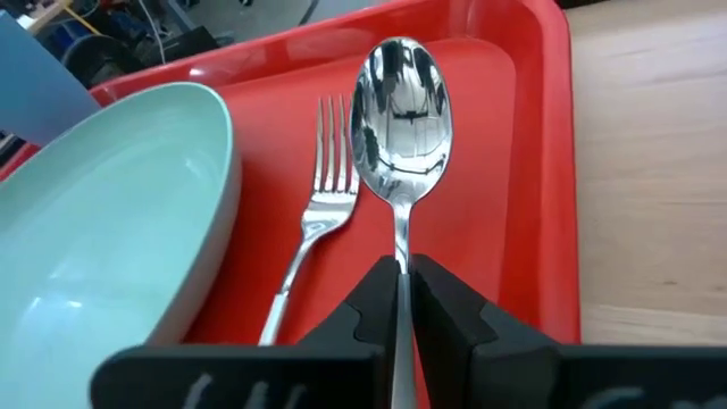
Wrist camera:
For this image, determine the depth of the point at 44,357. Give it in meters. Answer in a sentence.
I'd say 0.183 m.
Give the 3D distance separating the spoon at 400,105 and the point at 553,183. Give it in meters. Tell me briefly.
Approximately 0.052 m.
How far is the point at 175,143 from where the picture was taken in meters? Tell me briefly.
Estimated at 0.232 m.
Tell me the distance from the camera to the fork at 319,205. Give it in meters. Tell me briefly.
0.168 m from the camera.
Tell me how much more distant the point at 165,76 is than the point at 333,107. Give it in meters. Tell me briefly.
Around 0.092 m deeper.
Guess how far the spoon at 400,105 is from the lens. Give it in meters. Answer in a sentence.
Its depth is about 0.114 m.
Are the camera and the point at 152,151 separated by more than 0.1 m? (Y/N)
Y
